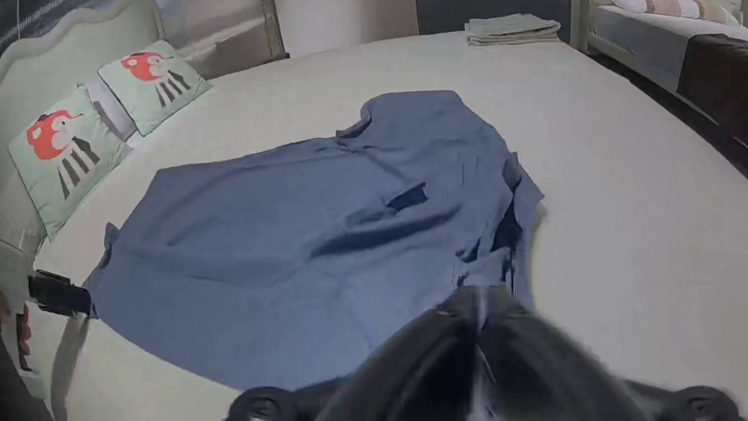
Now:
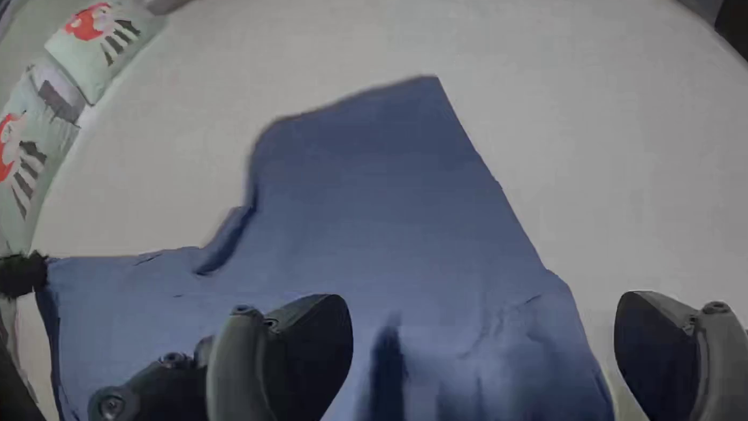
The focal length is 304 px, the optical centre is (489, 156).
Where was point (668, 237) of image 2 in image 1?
[564, 163]
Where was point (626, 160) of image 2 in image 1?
[544, 139]
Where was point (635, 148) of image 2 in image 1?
[550, 134]
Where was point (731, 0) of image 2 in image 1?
[688, 61]
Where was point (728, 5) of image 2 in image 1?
[686, 67]
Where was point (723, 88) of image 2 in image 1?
[622, 107]
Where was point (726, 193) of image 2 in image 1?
[607, 149]
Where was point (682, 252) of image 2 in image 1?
[572, 169]
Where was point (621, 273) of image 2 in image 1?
[537, 174]
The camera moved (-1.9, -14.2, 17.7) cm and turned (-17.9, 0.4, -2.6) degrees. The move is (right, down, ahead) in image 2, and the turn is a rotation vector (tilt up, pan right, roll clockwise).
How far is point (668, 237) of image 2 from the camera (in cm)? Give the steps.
In image 1: (564, 163)
Lens distortion: too large to triangulate
Depth ≈ 15.6 cm
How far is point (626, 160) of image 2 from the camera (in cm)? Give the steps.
In image 1: (544, 139)
Lens distortion: too large to triangulate
Depth ≈ 19.1 cm
